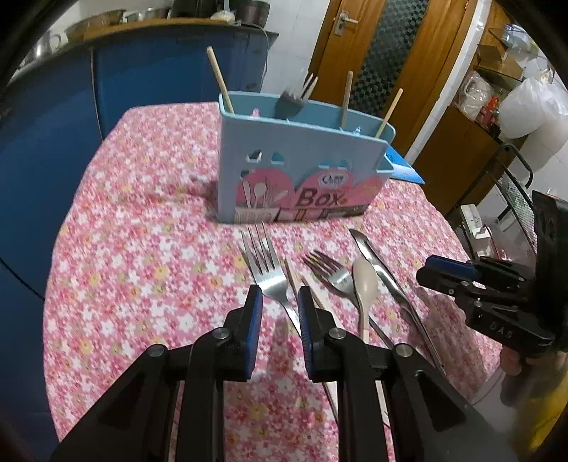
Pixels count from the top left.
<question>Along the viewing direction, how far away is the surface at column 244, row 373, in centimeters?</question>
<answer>6.4 cm</answer>
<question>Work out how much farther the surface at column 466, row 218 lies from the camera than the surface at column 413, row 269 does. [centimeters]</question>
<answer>22.2 cm</answer>
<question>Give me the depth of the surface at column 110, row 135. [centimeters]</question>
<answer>25.1 cm</answer>
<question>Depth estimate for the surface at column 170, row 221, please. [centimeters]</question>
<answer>19.3 cm</answer>
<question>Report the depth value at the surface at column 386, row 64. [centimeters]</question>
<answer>90.9 cm</answer>
